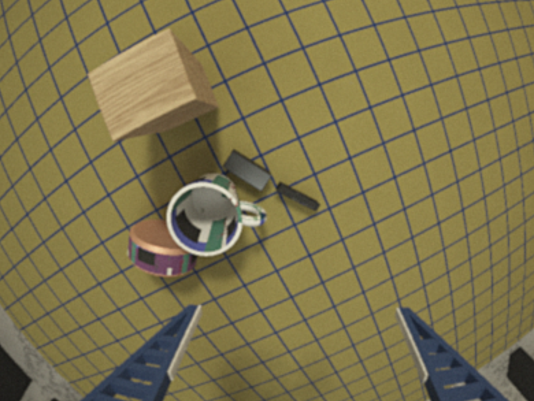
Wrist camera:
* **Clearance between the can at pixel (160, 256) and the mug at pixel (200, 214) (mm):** 9
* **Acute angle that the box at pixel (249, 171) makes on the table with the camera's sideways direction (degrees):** 33
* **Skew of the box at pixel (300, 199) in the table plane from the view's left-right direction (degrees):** 28
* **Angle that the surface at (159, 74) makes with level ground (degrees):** 0
